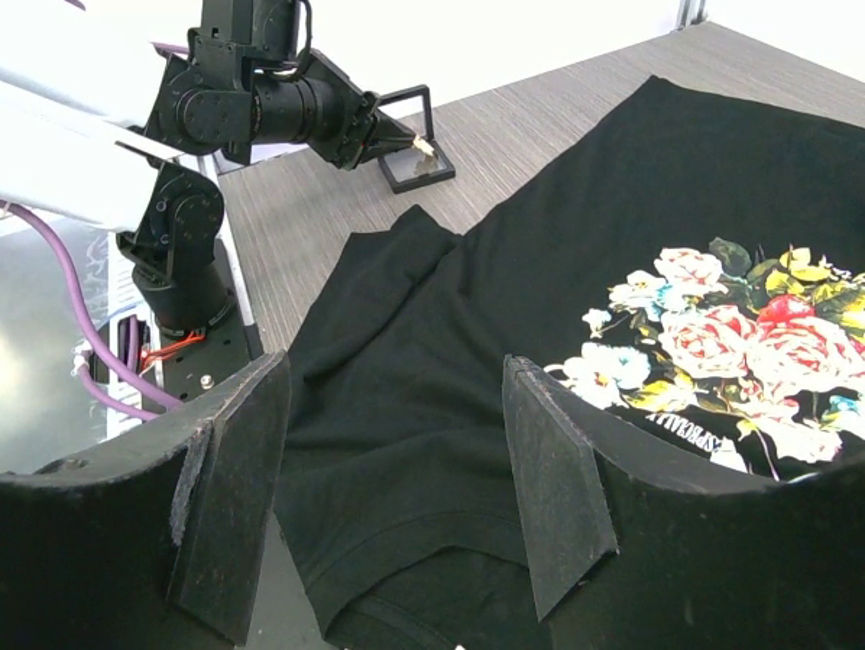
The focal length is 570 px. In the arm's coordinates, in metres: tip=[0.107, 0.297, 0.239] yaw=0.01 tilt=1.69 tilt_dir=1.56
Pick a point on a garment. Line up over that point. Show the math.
Garment: pixel (397, 508)
Spot straight below the gripper: (460, 636)
Error right in the image ≈ -0.033 m
Error up in the image ≈ 0.070 m
Image right, in the arm's axes = (cos(yaw), sin(yaw)) = (cos(0.01), sin(0.01)) = (1.000, 0.010)
Image up, in the arm's axes = (-sin(yaw), cos(yaw)) = (-0.010, 1.000)
Move = error right × image right + error up × image up = -0.033 × (1.000, 0.010) + 0.070 × (-0.010, 1.000) = (-0.034, 0.070) m
Target = tip + move = (0.107, 0.297) + (-0.034, 0.070) = (0.073, 0.367) m
Distance to move = √((-0.034)² + 0.070²) = 0.078 m
Lined up already (within 0.02 m)? 0.078 ≥ 0.02, so no
